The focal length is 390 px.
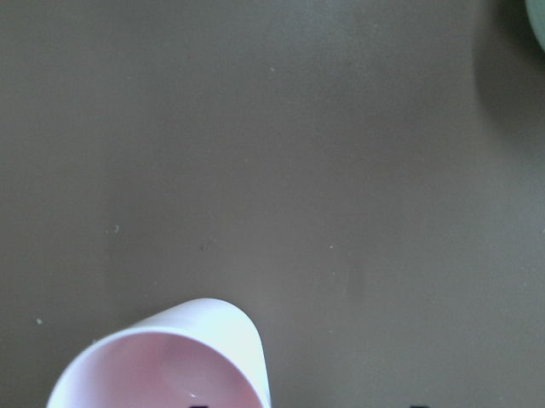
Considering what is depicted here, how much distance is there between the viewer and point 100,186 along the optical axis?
214 mm

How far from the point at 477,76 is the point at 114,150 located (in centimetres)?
19.7

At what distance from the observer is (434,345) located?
20.7 cm

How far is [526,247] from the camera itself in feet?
0.67

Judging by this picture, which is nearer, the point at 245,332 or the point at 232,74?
the point at 245,332

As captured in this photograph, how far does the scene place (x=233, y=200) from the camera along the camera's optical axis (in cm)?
21.1

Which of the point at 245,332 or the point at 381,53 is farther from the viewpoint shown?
the point at 381,53

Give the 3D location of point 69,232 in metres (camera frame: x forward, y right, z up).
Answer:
(0.214, -0.111, -0.016)

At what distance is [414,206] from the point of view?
0.21 metres

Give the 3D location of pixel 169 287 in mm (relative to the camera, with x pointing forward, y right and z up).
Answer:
(212, -56, -46)

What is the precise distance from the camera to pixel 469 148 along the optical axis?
207 mm

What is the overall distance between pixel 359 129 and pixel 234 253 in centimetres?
9.4

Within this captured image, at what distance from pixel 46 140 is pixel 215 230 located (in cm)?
10.6

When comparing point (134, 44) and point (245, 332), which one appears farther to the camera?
point (134, 44)

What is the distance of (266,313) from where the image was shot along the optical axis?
0.689 feet

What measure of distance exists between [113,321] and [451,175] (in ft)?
0.65

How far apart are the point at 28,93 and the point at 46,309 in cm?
12.0

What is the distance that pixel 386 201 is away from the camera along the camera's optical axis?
0.683 feet

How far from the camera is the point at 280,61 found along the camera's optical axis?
211 millimetres

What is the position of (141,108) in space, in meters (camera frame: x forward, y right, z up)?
(0.214, -0.071, 0.051)

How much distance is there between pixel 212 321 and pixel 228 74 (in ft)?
0.42
